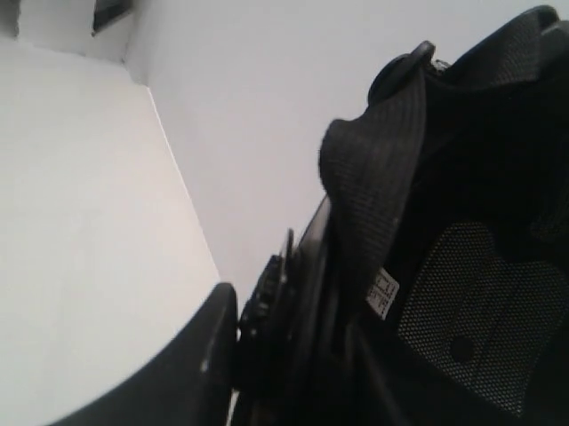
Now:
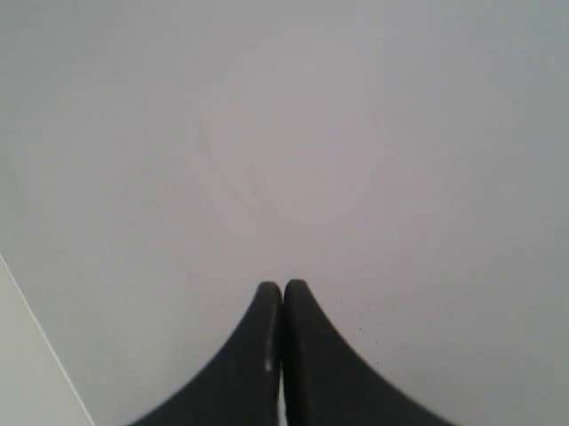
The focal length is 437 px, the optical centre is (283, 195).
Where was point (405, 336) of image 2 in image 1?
out of view
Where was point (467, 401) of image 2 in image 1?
out of view
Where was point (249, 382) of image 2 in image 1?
on the gripper
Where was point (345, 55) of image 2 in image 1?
out of view
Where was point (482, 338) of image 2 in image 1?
out of view
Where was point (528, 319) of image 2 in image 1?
out of view
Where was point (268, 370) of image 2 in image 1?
on the gripper
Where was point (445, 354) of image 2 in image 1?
out of view
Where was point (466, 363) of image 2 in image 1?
out of view
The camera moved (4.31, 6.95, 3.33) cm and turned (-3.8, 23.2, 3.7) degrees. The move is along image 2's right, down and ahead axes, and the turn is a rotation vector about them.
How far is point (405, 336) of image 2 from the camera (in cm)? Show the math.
Match in image 1: out of view, so can't triangulate
Depth by eye ≈ 57.2 cm
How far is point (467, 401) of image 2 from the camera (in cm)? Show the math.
Match in image 1: out of view, so can't triangulate
Depth by eye ≈ 55.1 cm
